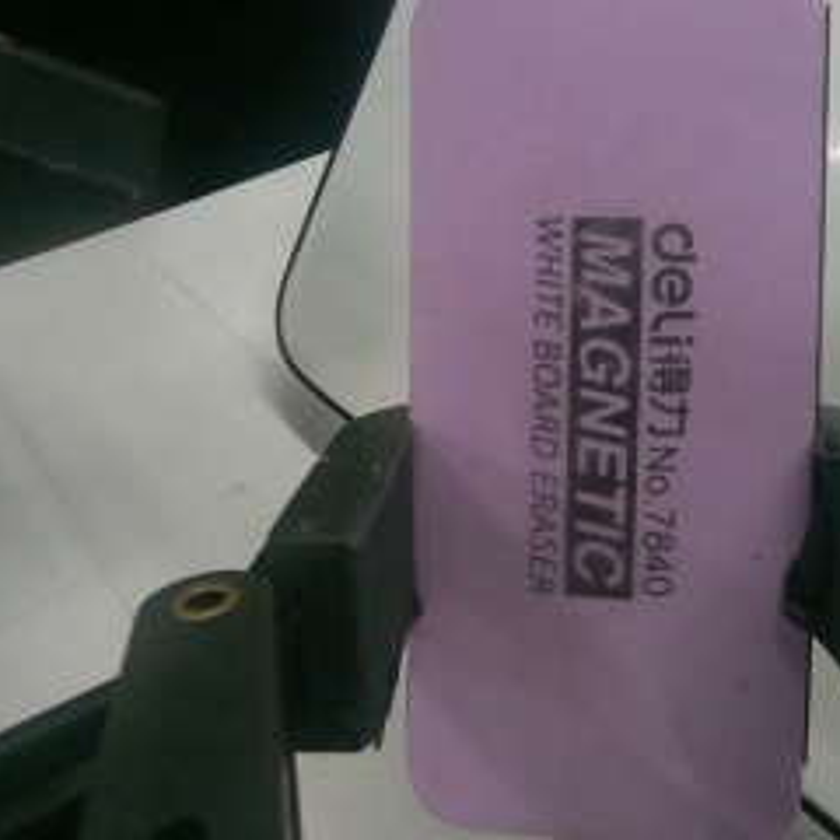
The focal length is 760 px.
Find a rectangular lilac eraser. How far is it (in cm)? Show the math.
Location: (617, 113)
Opposite edges: (414, 417), (813, 420)
Size in pixels = √((813 − 414)² + (420 − 417)²) = 399 px
Physical size ≈ 4.8 cm
Depth = focal length × physical size ÷ size in pixels = 760 × 4.8 ÷ 399 = 9.1 cm
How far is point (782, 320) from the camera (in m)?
0.09
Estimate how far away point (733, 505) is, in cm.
9.2
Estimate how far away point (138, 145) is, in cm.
19.2
